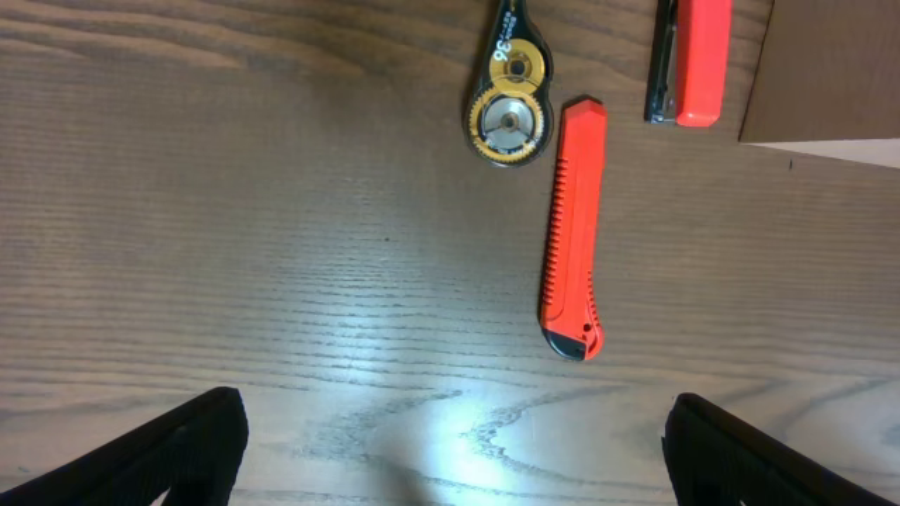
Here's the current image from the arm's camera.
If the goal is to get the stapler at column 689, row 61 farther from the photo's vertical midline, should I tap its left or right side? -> left
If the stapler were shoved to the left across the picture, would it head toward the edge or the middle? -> the middle
